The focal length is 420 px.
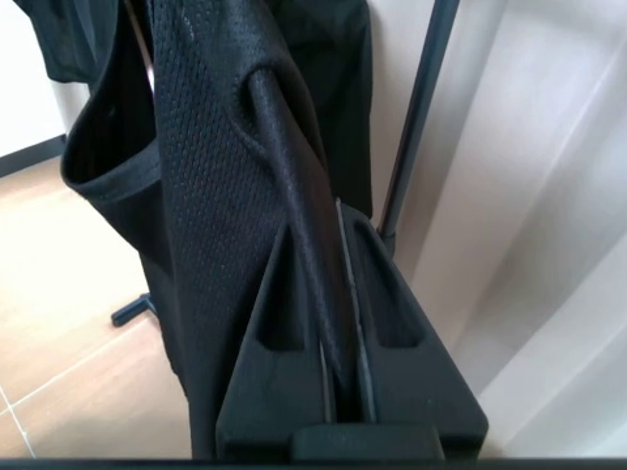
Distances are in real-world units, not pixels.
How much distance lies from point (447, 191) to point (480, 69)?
201mm

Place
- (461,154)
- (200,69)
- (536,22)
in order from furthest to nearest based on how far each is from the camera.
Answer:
(461,154), (536,22), (200,69)

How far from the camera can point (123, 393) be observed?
3.586ft

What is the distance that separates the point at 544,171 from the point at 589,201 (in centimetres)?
6.8

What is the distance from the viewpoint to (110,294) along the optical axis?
1.30m

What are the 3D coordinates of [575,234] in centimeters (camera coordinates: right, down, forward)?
(36.5, -0.1, 60.2)

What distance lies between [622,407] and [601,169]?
39.6 cm

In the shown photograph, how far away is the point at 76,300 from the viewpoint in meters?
1.27

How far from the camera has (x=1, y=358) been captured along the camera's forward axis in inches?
44.17

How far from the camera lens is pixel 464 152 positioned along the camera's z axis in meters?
0.65

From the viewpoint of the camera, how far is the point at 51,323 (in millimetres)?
1212

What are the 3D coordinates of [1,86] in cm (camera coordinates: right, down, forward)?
(-113.3, -54.1, 146.5)

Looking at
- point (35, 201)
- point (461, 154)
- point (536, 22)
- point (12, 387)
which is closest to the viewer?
point (536, 22)

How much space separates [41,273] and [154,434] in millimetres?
685

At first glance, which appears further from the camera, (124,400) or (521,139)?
(124,400)

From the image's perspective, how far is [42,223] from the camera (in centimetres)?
147.4

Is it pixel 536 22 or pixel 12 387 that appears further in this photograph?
pixel 12 387

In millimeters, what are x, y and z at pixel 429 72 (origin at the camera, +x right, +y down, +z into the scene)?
(102, -144, 378)

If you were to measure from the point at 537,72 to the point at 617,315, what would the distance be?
14.36 inches

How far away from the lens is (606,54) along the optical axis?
18.77 inches

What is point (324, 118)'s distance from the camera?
26.77 inches

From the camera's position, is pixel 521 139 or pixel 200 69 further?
pixel 521 139

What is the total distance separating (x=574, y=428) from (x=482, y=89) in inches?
24.56
